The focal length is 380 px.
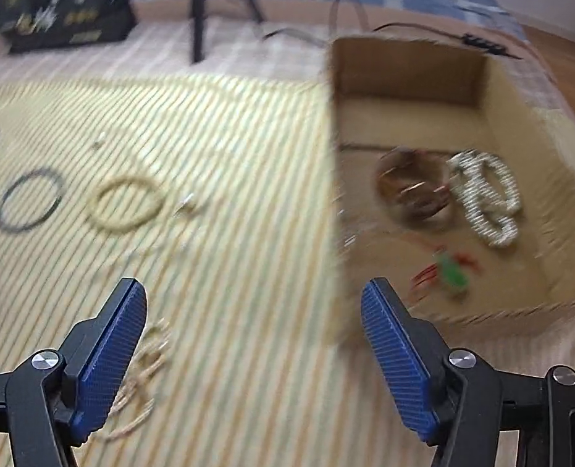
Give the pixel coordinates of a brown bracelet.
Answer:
(413, 185)

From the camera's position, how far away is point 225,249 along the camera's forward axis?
0.255m

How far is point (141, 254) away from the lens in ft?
0.820

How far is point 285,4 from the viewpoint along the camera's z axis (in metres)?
0.502

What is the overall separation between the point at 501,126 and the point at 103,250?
34.8 centimetres

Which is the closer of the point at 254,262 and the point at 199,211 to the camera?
the point at 254,262

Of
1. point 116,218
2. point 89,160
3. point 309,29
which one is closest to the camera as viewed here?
point 116,218

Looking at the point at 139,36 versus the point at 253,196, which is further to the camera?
the point at 139,36

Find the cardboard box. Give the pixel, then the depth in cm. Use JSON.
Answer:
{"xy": [410, 70], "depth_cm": 32.9}

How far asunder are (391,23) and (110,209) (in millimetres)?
453

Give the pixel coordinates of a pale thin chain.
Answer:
(144, 367)

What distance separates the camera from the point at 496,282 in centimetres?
23.1

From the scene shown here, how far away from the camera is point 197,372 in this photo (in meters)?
0.207

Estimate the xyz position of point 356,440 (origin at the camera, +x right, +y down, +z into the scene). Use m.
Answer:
(0.040, 0.114, 0.185)

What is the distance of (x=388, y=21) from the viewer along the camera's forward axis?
476mm

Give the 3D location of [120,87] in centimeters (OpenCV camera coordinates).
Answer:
(-18.5, -16.0, 37.1)

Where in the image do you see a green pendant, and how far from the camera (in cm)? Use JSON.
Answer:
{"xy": [450, 271], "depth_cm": 23.0}

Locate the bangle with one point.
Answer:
[30,200]

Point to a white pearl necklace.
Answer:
(484, 194)

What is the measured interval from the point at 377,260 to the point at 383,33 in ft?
1.180

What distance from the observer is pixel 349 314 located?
0.191m

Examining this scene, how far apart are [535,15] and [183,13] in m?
1.652

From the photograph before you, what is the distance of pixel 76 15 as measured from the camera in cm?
40.5
